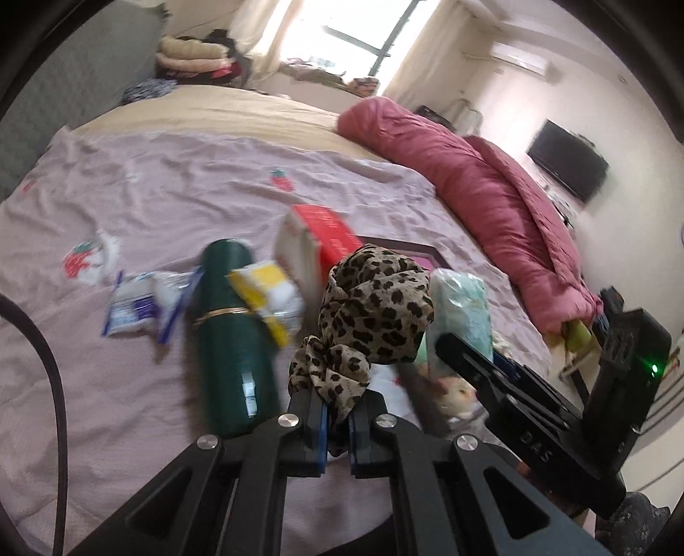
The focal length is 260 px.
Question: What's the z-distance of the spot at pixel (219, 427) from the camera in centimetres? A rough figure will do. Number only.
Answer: 15

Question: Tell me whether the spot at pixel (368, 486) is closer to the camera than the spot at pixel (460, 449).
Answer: Nope.

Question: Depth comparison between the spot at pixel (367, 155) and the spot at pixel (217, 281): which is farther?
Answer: spot at pixel (367, 155)

